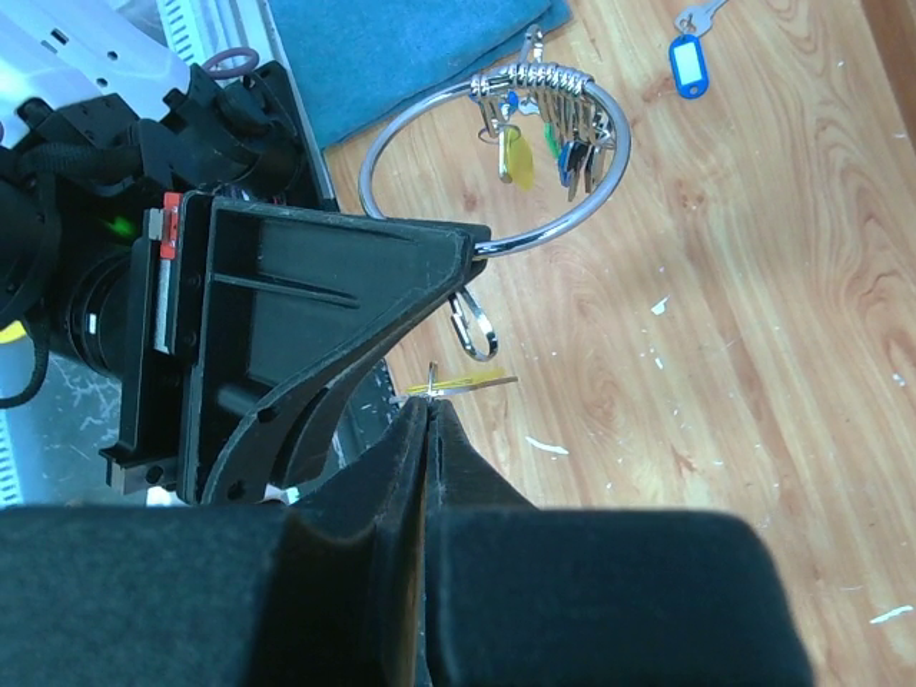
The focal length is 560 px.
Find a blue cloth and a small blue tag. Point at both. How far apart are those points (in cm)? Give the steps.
Blue cloth: pixel (398, 50), depth ≈ 46.8 cm
Small blue tag: pixel (689, 65), depth ≈ 41.2 cm
Offset across the image ≈ 22.6 cm
Depth offset = 46.8 − 41.2 = 5.6 cm
Total distance = √(offset across the image² + depth offset²) = √(22.6² + 5.6²) = 23.3 cm
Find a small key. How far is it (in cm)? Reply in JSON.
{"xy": [694, 22], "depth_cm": 41.5}
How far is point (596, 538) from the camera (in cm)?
3.2
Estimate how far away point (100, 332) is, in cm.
20.2
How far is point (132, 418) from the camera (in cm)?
17.7
